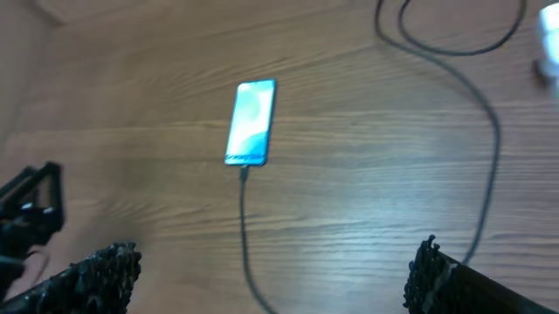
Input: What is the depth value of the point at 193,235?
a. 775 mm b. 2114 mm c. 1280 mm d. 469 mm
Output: d
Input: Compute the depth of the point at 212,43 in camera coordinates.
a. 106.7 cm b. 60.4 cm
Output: b
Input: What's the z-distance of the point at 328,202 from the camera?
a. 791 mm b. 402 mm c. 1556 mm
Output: b
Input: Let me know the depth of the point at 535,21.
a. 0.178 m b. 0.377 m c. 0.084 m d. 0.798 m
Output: b
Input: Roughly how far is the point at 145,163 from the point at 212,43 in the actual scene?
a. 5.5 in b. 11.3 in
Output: b
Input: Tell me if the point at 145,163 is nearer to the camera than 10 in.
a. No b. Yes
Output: a
